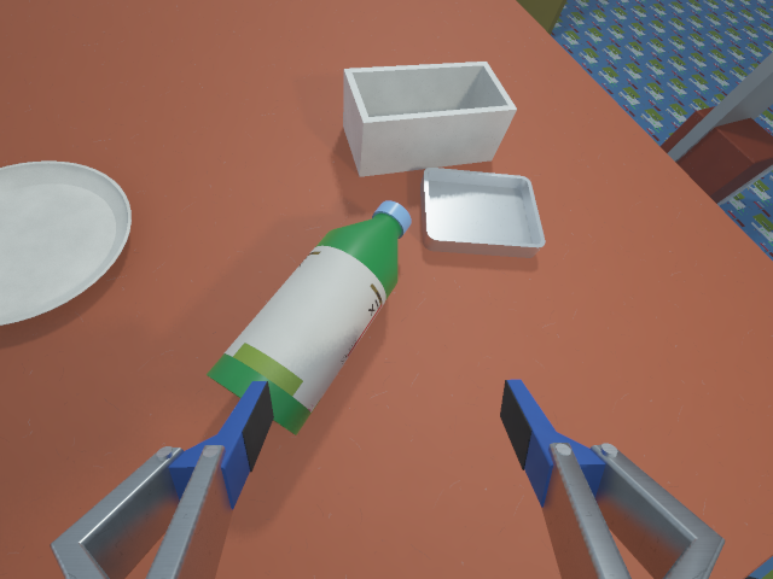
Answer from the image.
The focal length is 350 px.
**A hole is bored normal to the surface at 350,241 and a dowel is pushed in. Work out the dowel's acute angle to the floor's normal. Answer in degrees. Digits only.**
9

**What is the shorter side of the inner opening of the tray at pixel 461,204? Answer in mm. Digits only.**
79

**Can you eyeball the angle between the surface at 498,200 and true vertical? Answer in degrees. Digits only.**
90

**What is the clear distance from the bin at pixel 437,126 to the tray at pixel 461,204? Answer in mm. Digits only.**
15

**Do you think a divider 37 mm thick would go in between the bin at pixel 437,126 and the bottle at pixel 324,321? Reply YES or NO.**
YES

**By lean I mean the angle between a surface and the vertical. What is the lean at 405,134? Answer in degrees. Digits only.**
0

